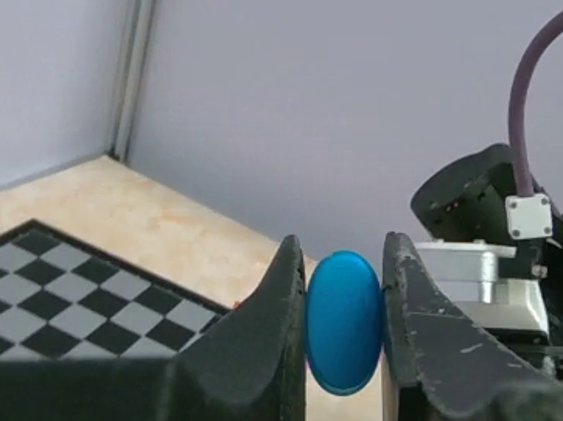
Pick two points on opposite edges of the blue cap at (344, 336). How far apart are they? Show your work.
Actual size ≈ 2.5 cm
Opposite edges: (344, 250), (344, 395)
Apparent size = 395 - 250 = 145 px
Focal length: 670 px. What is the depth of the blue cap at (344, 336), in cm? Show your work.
Depth = focal length * actual size / apparent size = 670 * 2.5 / 145 = 11.6 cm
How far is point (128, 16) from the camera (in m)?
0.913
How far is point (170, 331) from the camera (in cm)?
61.4
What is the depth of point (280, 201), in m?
0.921
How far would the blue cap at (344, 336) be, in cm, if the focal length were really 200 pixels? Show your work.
Depth = focal length * actual size / apparent size = 200 * 2.5 / 145 = 3.4 cm
